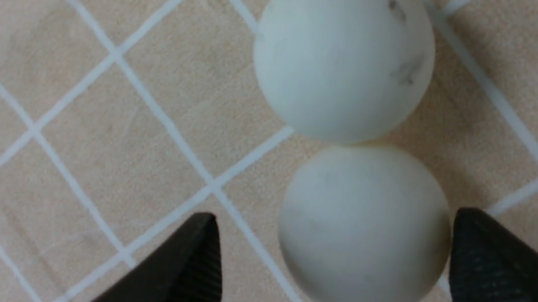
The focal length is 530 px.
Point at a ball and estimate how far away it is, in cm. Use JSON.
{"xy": [344, 36], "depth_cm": 9.3}
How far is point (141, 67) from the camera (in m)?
0.144
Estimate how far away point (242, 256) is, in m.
0.147
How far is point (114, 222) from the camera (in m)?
0.155
